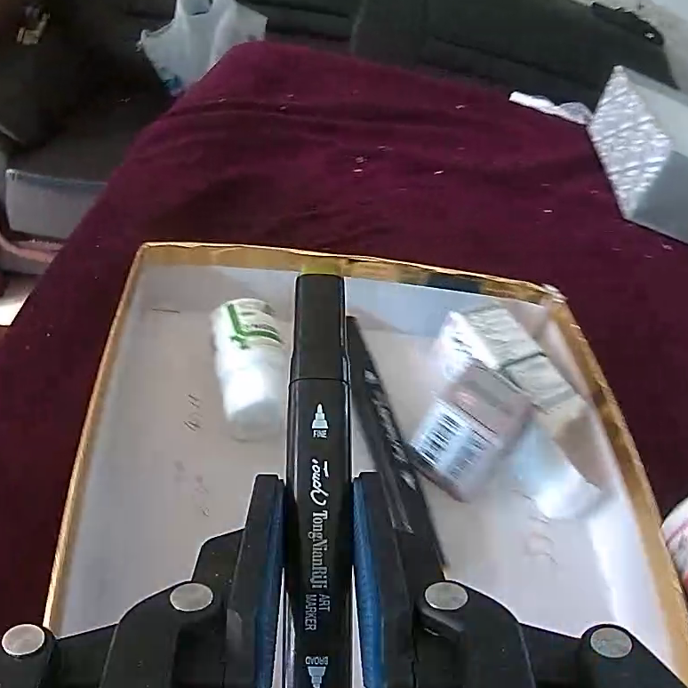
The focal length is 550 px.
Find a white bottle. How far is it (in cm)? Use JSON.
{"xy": [251, 366], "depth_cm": 21.9}
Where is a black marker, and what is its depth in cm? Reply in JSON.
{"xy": [317, 466], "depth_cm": 11.1}
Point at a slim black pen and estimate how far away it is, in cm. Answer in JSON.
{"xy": [389, 430], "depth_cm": 23.0}
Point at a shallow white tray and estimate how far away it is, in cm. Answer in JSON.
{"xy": [148, 430], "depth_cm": 22.2}
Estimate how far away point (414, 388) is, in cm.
26.6
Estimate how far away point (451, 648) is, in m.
0.07
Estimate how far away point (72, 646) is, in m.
0.07
